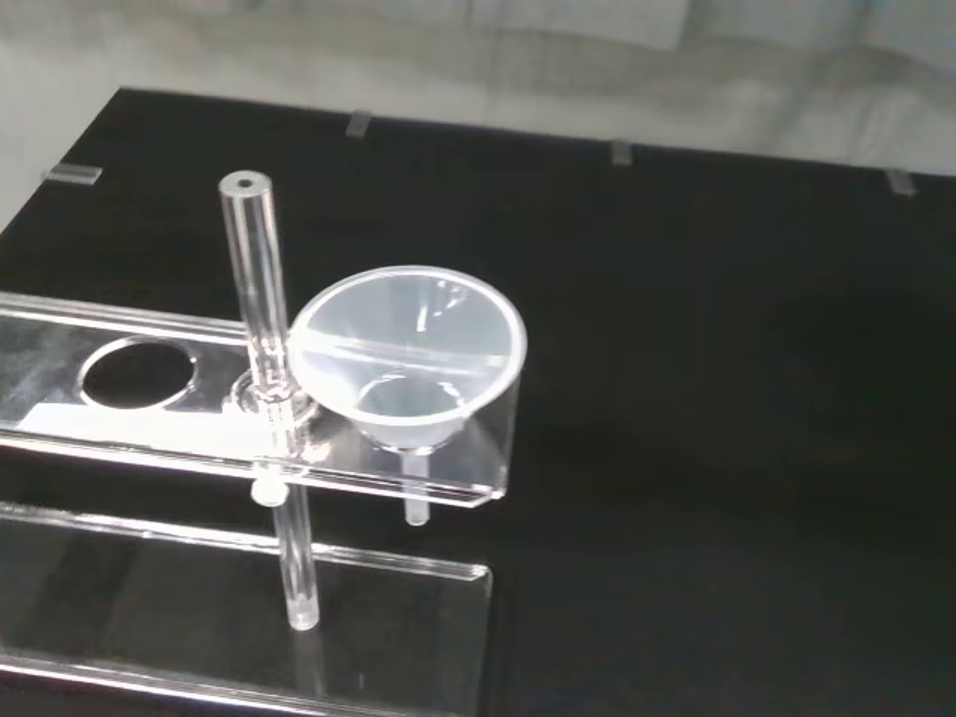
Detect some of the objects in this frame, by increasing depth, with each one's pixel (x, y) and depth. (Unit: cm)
clear acrylic funnel stand: [401, 383], 38.1 cm
clear plastic funnel: [407, 354], 38.2 cm

